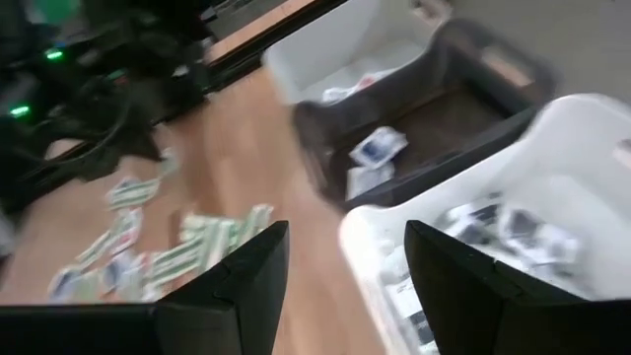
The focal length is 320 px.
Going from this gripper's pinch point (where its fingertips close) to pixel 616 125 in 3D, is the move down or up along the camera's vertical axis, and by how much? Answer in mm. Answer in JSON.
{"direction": "up", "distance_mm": 51}

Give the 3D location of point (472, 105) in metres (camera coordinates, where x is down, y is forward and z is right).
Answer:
(-0.076, 0.336, 0.160)

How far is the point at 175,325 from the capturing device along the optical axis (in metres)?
0.038

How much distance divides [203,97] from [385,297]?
0.470 m

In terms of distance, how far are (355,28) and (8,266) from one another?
649 millimetres

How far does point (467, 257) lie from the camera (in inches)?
2.97

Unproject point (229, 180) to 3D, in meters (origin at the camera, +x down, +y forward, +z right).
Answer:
(0.006, 0.421, -0.122)

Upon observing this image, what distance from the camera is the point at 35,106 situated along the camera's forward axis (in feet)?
1.081

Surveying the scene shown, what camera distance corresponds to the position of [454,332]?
0.246 ft

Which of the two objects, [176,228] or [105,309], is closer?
[105,309]

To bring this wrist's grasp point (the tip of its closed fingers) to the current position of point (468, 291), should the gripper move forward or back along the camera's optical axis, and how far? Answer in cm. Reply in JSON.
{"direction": "back", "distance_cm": 4.1}

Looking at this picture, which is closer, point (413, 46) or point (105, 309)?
point (105, 309)

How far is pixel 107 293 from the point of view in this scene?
388 mm

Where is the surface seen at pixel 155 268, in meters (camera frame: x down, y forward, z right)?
(0.110, 0.380, -0.199)

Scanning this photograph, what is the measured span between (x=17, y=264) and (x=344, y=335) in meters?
0.555

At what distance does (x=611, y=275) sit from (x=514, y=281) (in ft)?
0.720

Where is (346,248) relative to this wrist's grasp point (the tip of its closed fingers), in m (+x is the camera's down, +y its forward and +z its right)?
(0.029, 0.105, 0.006)

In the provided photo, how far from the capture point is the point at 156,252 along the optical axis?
1.293 ft

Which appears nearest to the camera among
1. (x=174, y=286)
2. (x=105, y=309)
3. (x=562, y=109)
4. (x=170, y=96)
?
(x=105, y=309)

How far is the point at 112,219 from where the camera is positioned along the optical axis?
47.0 cm

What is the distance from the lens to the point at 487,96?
1.050 ft

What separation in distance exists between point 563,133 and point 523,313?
0.232m

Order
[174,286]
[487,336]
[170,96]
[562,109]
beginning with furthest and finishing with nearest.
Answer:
[170,96] → [174,286] → [562,109] → [487,336]

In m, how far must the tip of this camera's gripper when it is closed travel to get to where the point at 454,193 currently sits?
0.174

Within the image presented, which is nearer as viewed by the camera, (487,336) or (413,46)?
(487,336)

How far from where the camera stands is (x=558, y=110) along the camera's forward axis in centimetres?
21.7

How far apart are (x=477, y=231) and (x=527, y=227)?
0.124 ft
